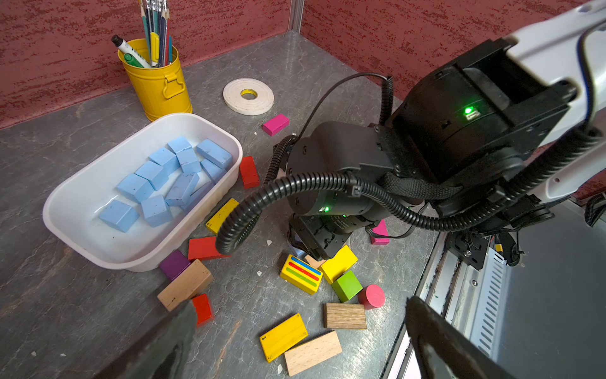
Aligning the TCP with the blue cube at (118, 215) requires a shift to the left.
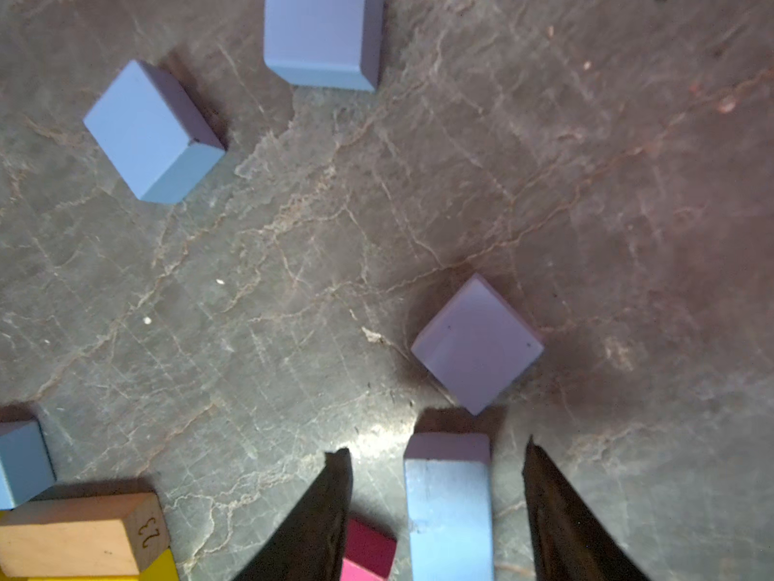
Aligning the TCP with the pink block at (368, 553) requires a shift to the left.
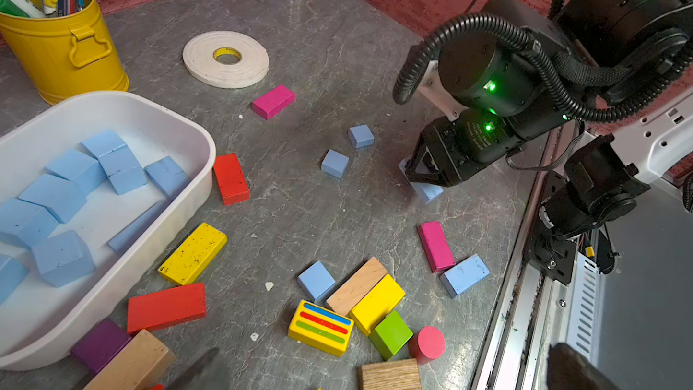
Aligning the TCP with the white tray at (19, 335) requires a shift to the left.
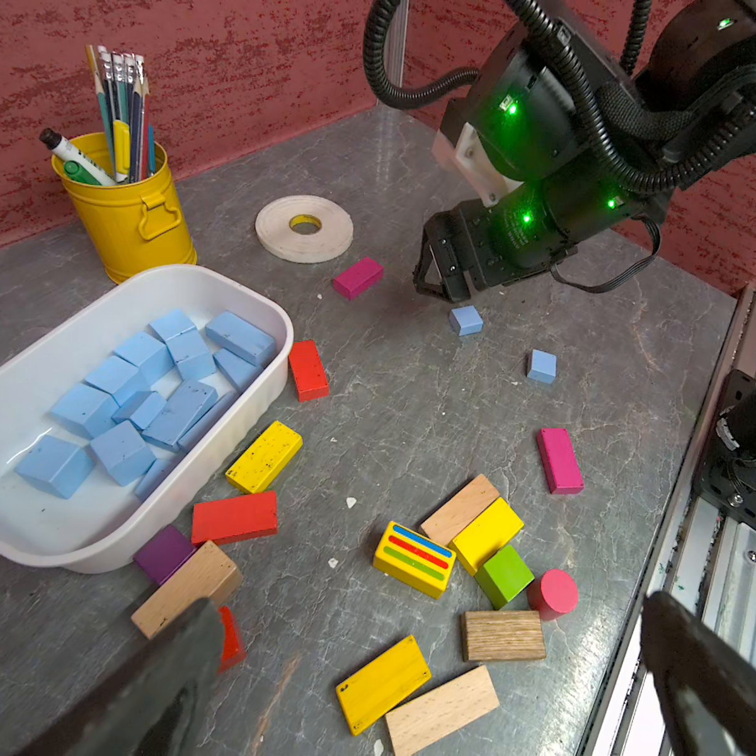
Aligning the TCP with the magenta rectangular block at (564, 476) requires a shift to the right.
